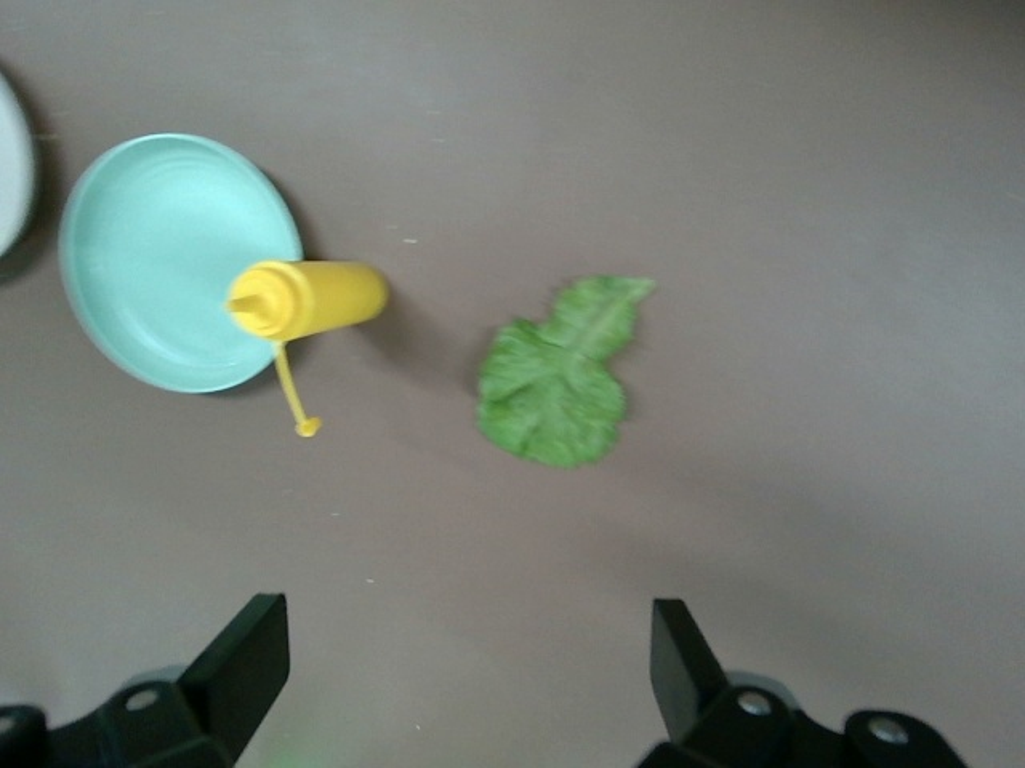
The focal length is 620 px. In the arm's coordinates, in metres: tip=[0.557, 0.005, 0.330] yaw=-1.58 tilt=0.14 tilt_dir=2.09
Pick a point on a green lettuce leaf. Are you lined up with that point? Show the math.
Green lettuce leaf: at (553, 407)
Spot straight below the gripper: (550, 386)
Error right in the image ≈ 0.002 m
Error up in the image ≈ -0.017 m
Image right, in the arm's axes = (cos(yaw), sin(yaw)) = (cos(-1.58), sin(-1.58)) = (-0.009, -1.000)
Image up, in the arm's axes = (-sin(yaw), cos(yaw)) = (1.000, -0.009)
Move = error right × image right + error up × image up = 0.002 × (-0.009, -1.000) + (-0.017) × (1.000, -0.009) = (-0.017, -0.002) m
New position = tip + move = (0.557, 0.005) + (-0.017, -0.002) = (0.540, 0.003) m
Length of the move = √((-0.017)² + (-0.002)²) = 0.017 m
Lined up (within 0.02 m)? 0.017 < 0.02, so yes
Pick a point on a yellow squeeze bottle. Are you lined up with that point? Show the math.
Yellow squeeze bottle: at (282, 303)
Spot straight below the gripper: (550, 386)
Error right in the image ≈ -0.141 m
Error up in the image ≈ 0.072 m
Image right, in the arm's axes = (cos(yaw), sin(yaw)) = (cos(-1.58), sin(-1.58)) = (-0.009, -1.000)
Image up, in the arm's axes = (-sin(yaw), cos(yaw)) = (1.000, -0.009)
Move = error right × image right + error up × image up = -0.141 × (-0.009, -1.000) + 0.072 × (1.000, -0.009) = (0.073, 0.140) m
New position = tip + move = (0.557, 0.005) + (0.073, 0.140) = (0.630, 0.145) m
Length of the move = √(0.073² + 0.140²) = 0.158 m
Lined up (within 0.02 m)? 0.158 ≥ 0.02, so no
